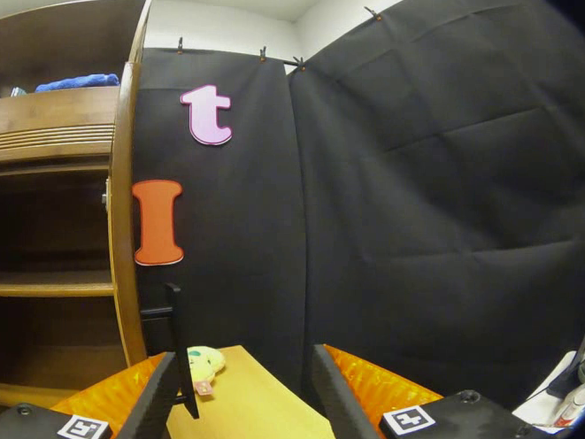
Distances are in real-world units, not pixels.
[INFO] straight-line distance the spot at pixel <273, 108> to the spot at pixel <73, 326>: 122.2 cm.
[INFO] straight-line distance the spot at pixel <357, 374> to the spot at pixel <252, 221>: 97.9 cm.
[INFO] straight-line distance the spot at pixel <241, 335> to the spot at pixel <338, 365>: 101.9 cm.
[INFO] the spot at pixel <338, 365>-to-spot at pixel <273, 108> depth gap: 105.7 cm.
